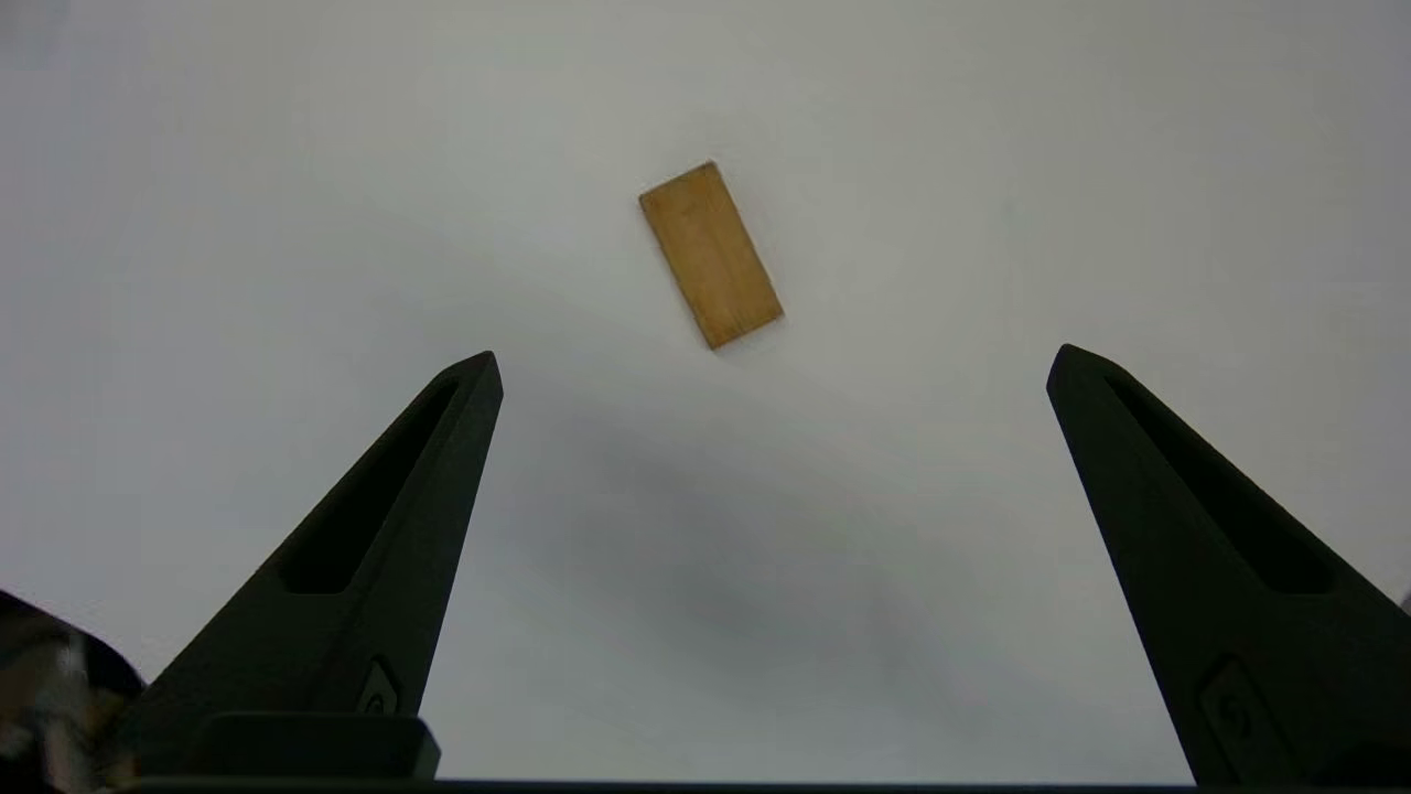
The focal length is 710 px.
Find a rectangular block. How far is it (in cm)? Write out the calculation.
Pixel: (718, 268)
Edge pixels: (675, 178), (748, 332)
Apparent size = sqrt((748 - 675)^2 + (332 - 178)^2) = 170 px
True size: about 6.3 cm
Depth = focal length * true size / apparent size = 710 * 6.3 / 170 = 26.3 cm
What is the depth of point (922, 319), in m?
0.29
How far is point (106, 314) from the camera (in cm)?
27.0
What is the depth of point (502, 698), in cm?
29.3
